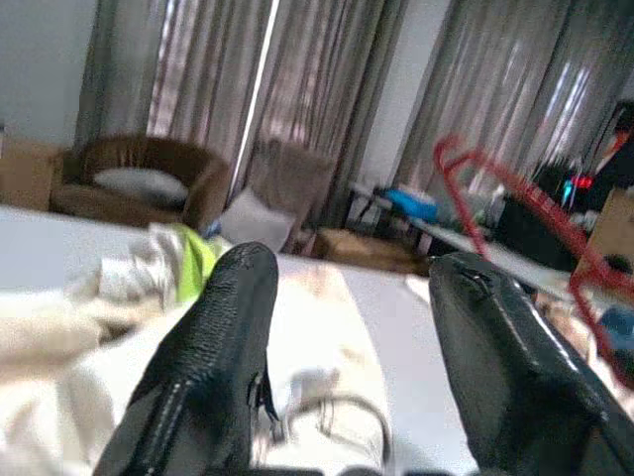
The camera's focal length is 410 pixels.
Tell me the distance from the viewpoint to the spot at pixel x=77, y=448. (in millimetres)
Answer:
About 204 mm
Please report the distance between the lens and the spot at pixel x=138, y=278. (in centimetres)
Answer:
About 40.3 cm
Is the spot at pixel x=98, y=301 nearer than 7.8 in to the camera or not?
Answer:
No
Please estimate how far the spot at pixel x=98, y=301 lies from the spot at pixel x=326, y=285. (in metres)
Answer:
About 0.308 m
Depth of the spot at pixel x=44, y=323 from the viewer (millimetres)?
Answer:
About 289 mm
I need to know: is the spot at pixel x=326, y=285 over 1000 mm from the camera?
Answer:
No
